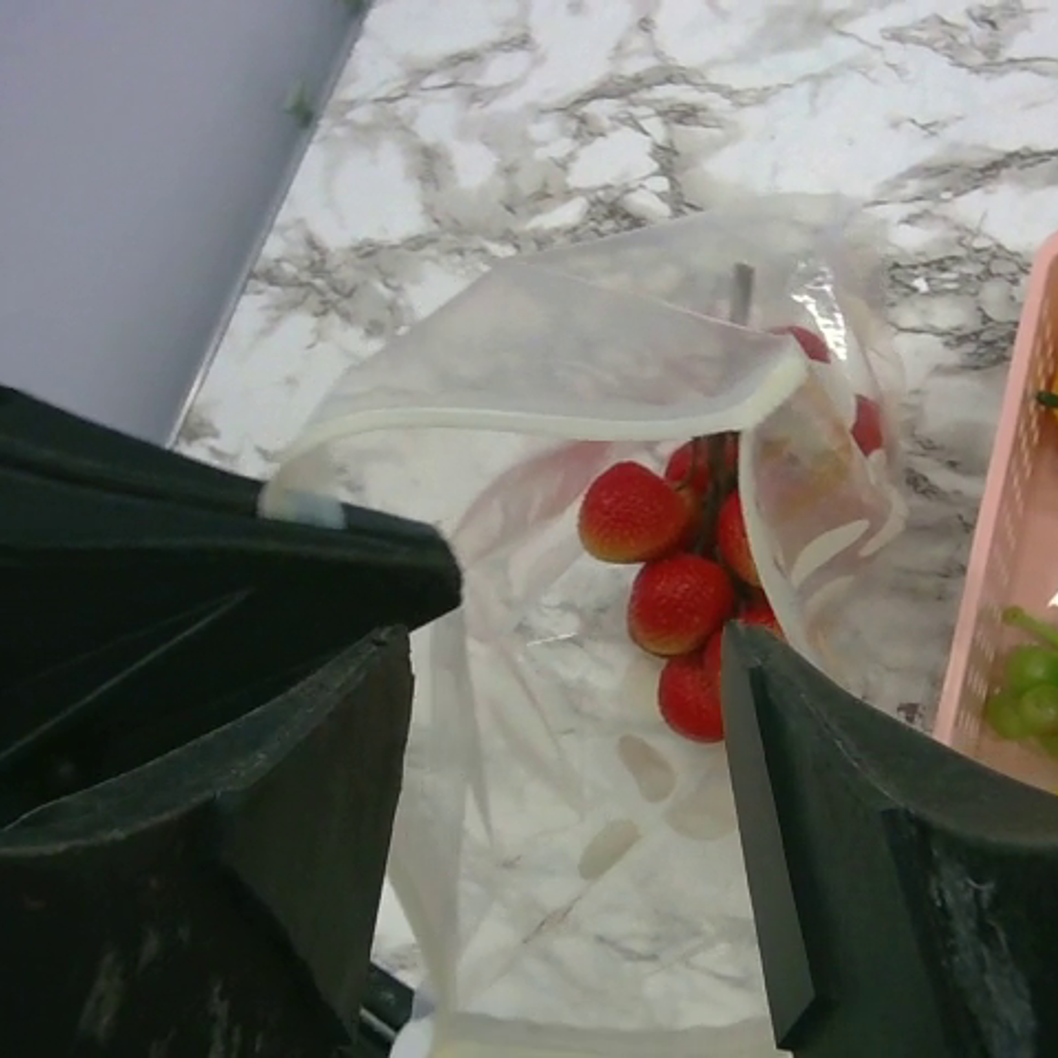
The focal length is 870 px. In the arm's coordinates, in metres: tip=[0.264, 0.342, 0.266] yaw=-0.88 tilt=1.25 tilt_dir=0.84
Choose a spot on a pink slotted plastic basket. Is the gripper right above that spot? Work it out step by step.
Pink slotted plastic basket: at (1054, 552)
Spot straight below the gripper: (846, 764)
Gap right in the picture ~ 0.093 m
Gap up in the picture ~ 0.078 m
Picture right, in the arm's axes = (cos(yaw), sin(yaw)) = (cos(-0.88), sin(-0.88)) = (0.637, -0.771)
Picture up, in the arm's axes = (-sin(yaw), cos(yaw)) = (0.771, 0.637)
Move = gap right * picture right + gap up * picture up = 0.093 * (0.637, -0.771) + 0.078 * (0.771, 0.637) = (0.119, -0.022) m
New position = tip + move = (0.264, 0.342) + (0.119, -0.022) = (0.383, 0.320) m
Distance to move = sqrt(0.119**2 + (-0.022)**2) = 0.121 m
Lined up (within 0.02 m)? 0.121 >= 0.02, so no
